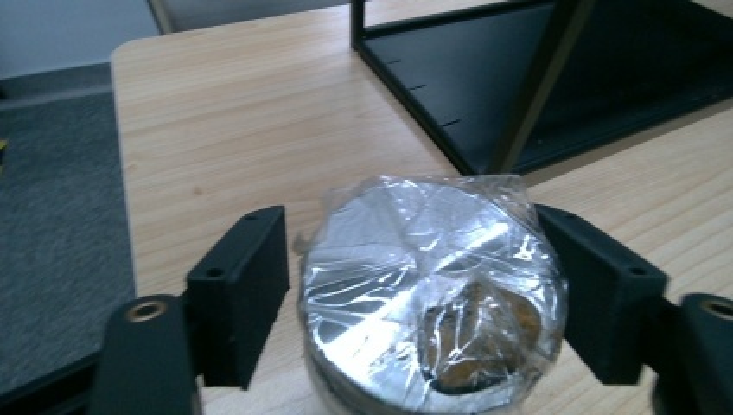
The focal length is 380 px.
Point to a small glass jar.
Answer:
(433,294)

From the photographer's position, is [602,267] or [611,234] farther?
[611,234]

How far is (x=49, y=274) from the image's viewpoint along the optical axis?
94.3 cm

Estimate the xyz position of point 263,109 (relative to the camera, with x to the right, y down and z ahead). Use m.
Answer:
(-0.094, -0.090, 0.343)

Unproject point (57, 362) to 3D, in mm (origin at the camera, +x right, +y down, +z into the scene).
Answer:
(-674, 336, 814)

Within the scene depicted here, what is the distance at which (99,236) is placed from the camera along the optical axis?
102.3cm

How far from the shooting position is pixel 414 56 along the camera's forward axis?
40.5cm

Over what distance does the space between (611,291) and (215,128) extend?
12.58 inches

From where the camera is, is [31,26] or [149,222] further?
[31,26]

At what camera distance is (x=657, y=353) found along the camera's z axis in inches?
2.60

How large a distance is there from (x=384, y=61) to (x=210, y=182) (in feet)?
0.733

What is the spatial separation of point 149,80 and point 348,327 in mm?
394

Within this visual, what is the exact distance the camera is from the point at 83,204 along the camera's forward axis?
3.577 ft

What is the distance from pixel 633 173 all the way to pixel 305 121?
0.945 feet

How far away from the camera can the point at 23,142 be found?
1247 mm

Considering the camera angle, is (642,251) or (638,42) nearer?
(642,251)

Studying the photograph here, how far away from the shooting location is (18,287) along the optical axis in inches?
36.09

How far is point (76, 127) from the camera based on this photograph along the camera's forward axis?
1.314 m
